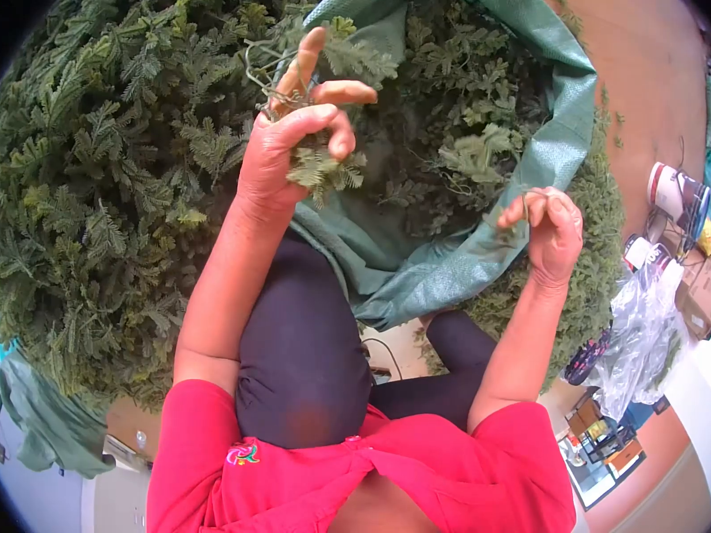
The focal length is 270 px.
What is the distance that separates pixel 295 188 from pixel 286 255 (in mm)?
118

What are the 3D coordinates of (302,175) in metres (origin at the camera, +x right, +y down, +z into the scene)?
(-0.037, -0.064, 0.182)

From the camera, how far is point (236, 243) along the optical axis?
23.1cm

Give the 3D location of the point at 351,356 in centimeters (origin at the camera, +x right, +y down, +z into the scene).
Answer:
(-0.4, 7.8, 22.9)

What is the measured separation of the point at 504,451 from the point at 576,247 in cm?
22.0

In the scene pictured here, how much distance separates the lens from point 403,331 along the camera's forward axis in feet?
2.782

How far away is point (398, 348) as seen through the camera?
880 millimetres

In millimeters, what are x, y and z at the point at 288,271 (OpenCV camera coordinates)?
(-77, 5, 310)

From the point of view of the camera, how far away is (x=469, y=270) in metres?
0.473

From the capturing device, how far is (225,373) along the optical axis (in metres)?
0.243

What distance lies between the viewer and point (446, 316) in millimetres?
534

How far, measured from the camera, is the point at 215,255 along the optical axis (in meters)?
0.240

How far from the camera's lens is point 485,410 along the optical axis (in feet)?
1.001

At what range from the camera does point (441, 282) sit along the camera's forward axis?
0.502 m
